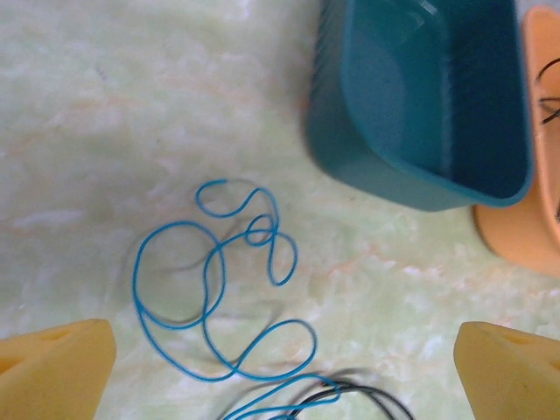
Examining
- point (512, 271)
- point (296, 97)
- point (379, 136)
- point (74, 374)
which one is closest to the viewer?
point (74, 374)

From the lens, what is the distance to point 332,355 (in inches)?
8.41

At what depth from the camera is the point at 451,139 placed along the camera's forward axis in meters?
0.299

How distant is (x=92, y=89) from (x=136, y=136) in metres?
0.035

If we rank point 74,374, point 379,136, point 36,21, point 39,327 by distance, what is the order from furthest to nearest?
point 379,136, point 36,21, point 39,327, point 74,374

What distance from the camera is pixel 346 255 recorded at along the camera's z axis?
9.31 inches

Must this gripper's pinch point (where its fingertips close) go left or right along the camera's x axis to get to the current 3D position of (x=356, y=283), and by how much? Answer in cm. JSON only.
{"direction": "right", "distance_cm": 5.1}

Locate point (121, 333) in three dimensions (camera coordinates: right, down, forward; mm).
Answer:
(-79, 62, 170)

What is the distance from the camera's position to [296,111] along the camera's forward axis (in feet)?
0.814

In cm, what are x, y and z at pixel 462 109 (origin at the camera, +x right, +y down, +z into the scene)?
(16.1, -8.8, 30.1)

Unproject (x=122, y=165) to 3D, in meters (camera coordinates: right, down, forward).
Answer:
(-0.087, -0.024, 0.190)

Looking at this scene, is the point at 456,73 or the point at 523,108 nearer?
the point at 523,108

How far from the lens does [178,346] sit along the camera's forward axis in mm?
179

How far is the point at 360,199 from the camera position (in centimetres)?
25.3

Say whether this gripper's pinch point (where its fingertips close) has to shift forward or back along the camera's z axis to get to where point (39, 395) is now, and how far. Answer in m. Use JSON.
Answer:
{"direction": "back", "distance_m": 0.028}

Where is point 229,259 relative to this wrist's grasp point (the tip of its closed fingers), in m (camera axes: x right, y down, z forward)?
(-0.031, -0.001, 0.107)

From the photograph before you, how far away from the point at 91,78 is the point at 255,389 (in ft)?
0.651

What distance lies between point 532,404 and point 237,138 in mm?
194

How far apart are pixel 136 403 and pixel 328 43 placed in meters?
0.234

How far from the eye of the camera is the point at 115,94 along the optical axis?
0.198 metres

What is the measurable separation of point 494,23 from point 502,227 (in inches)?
7.06

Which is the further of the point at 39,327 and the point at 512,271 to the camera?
the point at 512,271

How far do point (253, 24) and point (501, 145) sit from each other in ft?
0.682

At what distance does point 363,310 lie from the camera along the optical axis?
23.1 centimetres

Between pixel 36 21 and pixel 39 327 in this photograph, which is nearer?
pixel 39 327

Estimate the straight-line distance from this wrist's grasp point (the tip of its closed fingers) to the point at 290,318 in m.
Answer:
0.119

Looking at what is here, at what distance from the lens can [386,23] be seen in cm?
31.0
